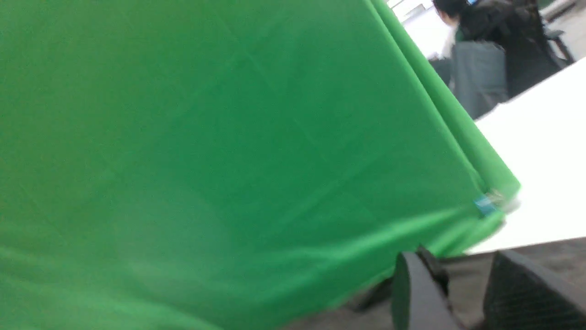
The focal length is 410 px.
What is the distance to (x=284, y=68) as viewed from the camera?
481mm

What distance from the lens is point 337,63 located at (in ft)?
1.626

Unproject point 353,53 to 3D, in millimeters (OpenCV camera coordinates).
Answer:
(62, -141, 495)

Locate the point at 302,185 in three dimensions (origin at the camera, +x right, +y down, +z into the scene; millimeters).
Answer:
(1, 17, 537)

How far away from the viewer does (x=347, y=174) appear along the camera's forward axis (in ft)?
1.791

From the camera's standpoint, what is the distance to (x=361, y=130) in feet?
1.747

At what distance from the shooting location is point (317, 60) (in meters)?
0.489

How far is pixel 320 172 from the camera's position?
0.536 m

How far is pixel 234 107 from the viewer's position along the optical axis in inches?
19.05

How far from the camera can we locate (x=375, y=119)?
53.0 centimetres

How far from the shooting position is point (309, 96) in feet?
1.648
